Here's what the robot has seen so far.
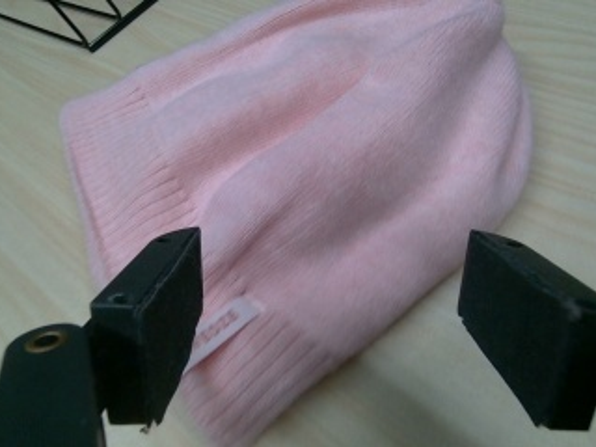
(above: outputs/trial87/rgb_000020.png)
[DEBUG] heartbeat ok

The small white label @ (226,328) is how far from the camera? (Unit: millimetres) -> 134 mm
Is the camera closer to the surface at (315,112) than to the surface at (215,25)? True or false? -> true
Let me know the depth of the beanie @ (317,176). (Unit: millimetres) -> 147 mm
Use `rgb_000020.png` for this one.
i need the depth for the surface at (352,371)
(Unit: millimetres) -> 141 mm
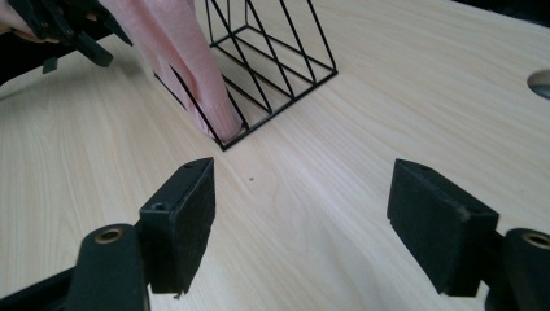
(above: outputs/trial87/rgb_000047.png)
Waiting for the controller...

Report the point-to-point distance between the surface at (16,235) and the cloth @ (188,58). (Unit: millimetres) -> 240 mm
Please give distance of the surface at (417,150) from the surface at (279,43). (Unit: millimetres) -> 238 mm
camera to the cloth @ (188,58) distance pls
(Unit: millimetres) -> 224 mm
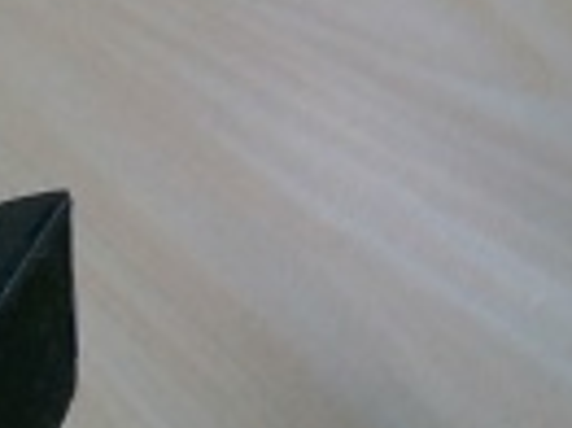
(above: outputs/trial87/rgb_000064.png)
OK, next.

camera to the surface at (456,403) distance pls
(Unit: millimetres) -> 156 mm
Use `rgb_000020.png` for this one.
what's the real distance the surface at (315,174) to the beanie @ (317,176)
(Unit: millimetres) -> 1 mm
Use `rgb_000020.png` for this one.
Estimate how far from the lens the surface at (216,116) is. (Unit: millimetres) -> 170 mm
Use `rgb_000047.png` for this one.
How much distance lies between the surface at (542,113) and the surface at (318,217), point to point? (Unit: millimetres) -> 215 mm
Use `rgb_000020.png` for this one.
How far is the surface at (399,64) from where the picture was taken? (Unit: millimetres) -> 165 mm
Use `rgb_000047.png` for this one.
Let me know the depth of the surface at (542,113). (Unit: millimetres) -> 242 mm
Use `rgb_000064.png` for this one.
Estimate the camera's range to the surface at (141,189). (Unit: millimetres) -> 195 mm
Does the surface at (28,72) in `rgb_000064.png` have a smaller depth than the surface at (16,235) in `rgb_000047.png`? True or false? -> true
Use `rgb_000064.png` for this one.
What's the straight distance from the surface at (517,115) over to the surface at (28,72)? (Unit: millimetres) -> 113 mm
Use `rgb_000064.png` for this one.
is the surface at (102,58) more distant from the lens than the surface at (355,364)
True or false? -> true
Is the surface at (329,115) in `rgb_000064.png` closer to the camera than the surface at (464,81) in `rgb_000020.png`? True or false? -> false
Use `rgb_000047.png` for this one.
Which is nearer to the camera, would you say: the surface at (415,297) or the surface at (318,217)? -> the surface at (415,297)
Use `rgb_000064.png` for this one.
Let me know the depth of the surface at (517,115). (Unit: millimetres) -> 184 mm
